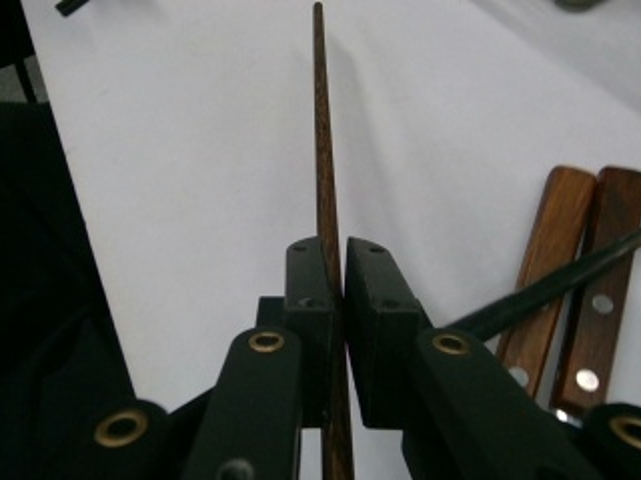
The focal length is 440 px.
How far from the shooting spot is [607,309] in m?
0.145

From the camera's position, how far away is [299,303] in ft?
0.252

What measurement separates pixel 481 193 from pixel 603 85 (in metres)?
0.084

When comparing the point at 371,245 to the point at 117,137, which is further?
the point at 117,137

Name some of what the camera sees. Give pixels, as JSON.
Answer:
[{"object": "dark wooden chopstick", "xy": [323, 151]}]

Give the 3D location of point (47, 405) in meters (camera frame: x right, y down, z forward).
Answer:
(-0.144, 0.087, 0.219)

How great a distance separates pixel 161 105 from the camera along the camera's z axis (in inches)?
9.07

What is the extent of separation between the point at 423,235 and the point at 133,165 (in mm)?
142

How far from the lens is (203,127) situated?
218mm

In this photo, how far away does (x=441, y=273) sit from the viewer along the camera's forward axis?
0.543 feet

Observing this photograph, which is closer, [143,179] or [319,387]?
[319,387]

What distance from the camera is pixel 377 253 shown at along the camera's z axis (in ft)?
0.315

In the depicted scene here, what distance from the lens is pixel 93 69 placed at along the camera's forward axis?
0.254 meters

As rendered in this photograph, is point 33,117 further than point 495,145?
Yes

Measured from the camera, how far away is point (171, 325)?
0.164 meters

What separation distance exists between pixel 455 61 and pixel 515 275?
0.391ft

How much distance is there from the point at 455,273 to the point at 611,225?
55 millimetres

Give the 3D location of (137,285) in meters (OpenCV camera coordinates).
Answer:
(-0.076, 0.019, 0.174)
